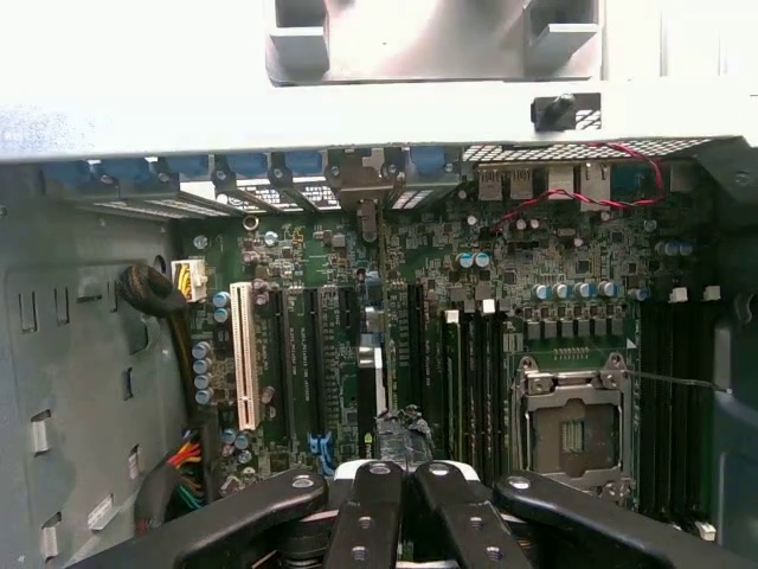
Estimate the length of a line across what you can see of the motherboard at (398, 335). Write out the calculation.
True size ≈ 27.7 cm
Edge pixels: (191, 328), (644, 344)
Size in the image = sqrt((644 - 191)^2 + (344 - 328)^2) = 453 px
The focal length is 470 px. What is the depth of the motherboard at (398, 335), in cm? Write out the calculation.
Depth = focal length * true size / size in the image = 470 * 27.7 / 453 = 28.7 cm
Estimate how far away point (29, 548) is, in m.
0.154
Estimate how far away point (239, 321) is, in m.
0.268
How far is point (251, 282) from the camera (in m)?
0.275
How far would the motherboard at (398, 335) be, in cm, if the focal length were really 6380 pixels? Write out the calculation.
Depth = focal length * true size / size in the image = 6380 * 27.7 / 453 = 390.1 cm
